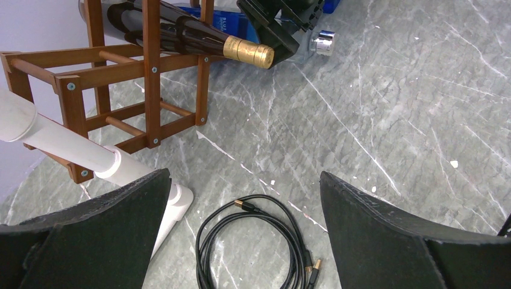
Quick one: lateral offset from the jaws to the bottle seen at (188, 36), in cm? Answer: 9 cm left
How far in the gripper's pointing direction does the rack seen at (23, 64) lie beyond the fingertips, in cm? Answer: 17 cm
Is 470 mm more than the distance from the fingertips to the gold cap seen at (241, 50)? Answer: yes
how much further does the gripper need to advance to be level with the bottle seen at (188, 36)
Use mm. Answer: 263 mm
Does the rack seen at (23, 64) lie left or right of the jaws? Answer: left
